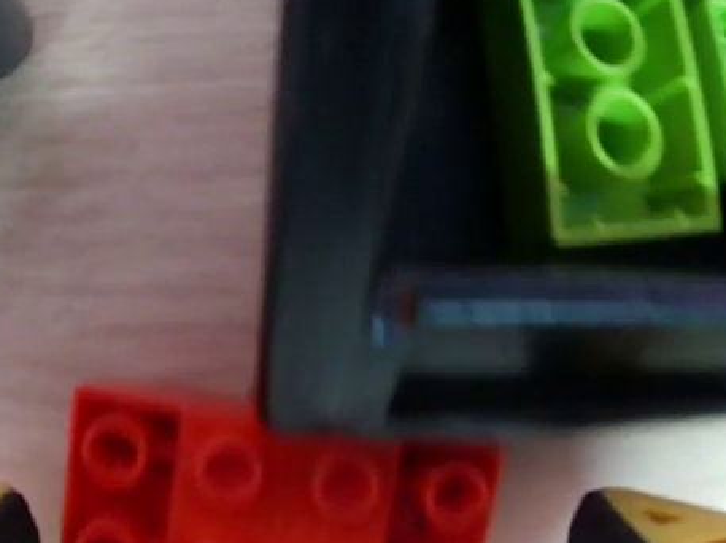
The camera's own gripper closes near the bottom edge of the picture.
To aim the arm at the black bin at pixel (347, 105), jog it 0.1 centimeters to the right and 7.0 centimeters up.
